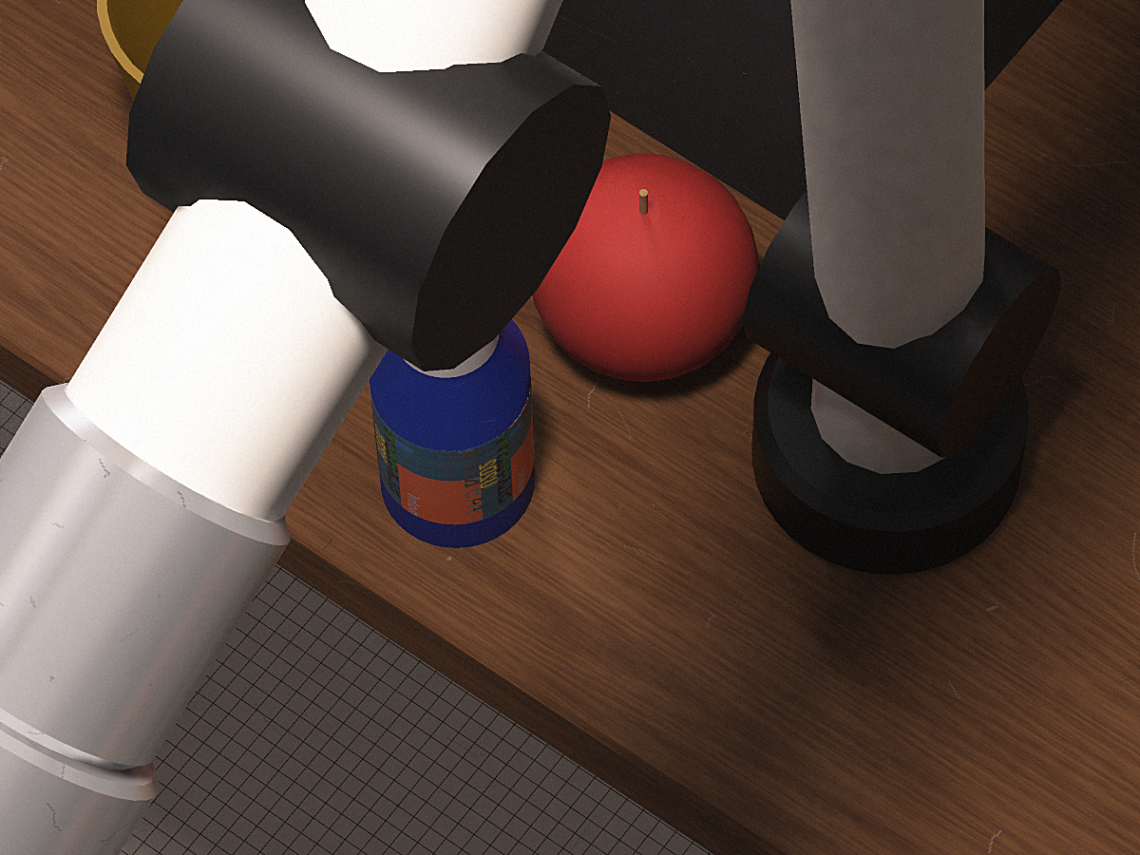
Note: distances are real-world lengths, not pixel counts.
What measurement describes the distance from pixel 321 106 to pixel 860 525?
50.9 cm

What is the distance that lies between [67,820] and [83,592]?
4.4 cm

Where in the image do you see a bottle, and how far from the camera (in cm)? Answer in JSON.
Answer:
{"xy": [457, 443], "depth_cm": 125.6}

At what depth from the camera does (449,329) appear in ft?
2.666

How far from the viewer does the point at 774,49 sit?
129.2 cm

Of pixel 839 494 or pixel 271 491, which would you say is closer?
pixel 271 491

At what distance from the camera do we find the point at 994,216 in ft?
4.484

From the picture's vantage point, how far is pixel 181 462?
2.651 ft

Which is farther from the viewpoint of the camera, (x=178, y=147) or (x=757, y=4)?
(x=757, y=4)

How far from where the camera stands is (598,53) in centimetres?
136.5

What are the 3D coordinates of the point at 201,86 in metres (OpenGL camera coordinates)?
(-0.067, 0.062, -0.801)

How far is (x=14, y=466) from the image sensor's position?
2.685 feet

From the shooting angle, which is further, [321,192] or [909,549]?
[909,549]

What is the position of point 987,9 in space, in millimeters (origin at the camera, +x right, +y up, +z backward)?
(128, 128, -1344)

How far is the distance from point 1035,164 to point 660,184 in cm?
14.2

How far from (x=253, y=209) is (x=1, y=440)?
1608 mm

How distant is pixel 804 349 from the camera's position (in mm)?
1233

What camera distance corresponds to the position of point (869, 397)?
1228 millimetres
